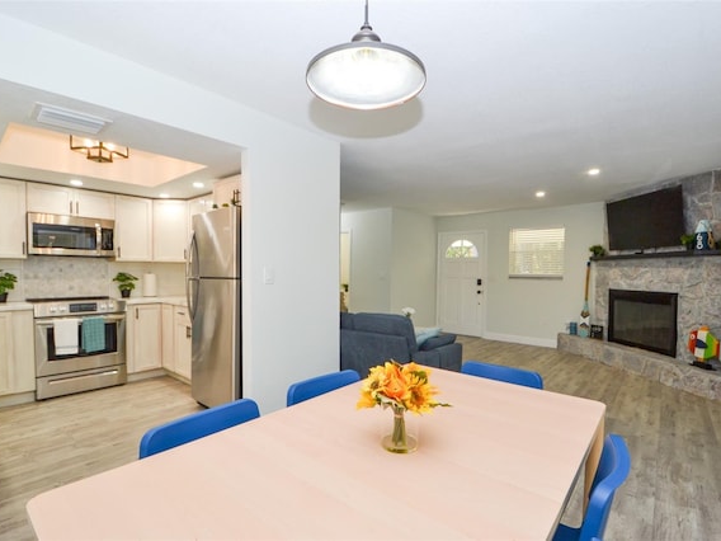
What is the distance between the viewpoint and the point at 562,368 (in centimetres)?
485

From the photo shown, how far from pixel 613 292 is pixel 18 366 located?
7.09 m

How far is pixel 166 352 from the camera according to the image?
172 inches

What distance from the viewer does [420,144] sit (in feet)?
10.7

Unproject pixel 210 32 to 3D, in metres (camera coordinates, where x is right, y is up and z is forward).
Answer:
(-0.71, 1.13, 1.79)

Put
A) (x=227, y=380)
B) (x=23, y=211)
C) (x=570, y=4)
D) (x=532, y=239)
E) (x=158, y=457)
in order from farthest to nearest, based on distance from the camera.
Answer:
(x=532, y=239) > (x=23, y=211) > (x=227, y=380) > (x=570, y=4) > (x=158, y=457)

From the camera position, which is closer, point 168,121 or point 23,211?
point 168,121

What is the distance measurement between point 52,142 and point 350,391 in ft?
12.6

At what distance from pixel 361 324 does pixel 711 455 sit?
284cm

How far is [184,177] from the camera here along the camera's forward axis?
3.63 m

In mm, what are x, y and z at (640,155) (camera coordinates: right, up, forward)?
(2667, 1093, 3519)

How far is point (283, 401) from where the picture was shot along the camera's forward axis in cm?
290

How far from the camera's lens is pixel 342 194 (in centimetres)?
554

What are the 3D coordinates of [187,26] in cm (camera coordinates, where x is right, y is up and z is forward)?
(-80, 113, 175)

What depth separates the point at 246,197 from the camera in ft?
8.71

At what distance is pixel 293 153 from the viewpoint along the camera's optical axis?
294cm

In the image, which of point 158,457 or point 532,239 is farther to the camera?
point 532,239

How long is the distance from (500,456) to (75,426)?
3.44 metres

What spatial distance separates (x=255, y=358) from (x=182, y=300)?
2117mm

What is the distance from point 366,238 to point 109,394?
4466 mm

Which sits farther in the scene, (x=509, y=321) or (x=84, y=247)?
(x=509, y=321)

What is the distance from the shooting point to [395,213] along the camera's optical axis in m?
6.64

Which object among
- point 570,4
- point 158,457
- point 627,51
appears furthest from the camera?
point 627,51
